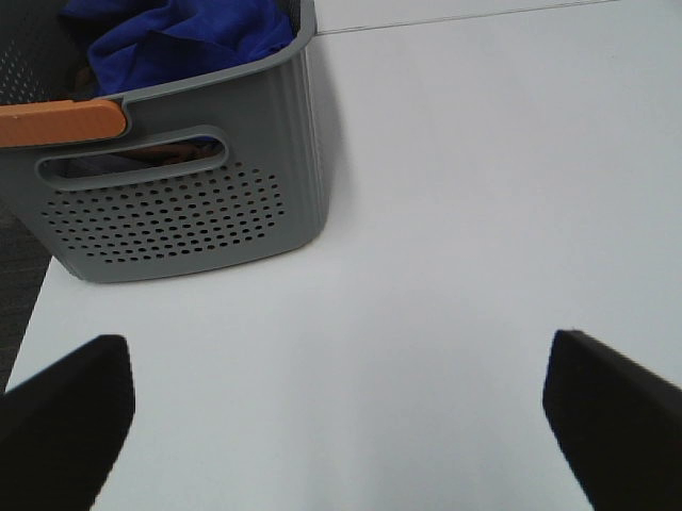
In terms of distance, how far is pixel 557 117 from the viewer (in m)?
0.549

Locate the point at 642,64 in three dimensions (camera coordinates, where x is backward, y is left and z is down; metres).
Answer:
(-0.596, -0.340, -0.189)

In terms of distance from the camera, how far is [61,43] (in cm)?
54.9

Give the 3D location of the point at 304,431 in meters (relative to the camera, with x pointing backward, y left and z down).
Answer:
(-0.360, 0.024, 0.136)

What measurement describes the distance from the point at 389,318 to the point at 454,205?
0.133 metres

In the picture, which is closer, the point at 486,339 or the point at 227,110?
the point at 227,110

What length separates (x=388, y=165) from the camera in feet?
1.719

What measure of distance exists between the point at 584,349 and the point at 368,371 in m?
0.290

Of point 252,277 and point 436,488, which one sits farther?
point 252,277

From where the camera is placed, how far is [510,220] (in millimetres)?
465

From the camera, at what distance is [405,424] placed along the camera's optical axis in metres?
0.357

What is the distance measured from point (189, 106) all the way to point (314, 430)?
0.227 metres

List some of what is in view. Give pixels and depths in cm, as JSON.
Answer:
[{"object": "grey perforated basket", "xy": [182, 213], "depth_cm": 38.8}]

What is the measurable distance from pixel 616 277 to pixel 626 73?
0.941 ft

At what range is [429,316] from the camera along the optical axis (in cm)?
40.9

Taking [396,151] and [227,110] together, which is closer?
[227,110]

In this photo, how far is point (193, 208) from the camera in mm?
386

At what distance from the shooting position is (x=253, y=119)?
33.8 centimetres
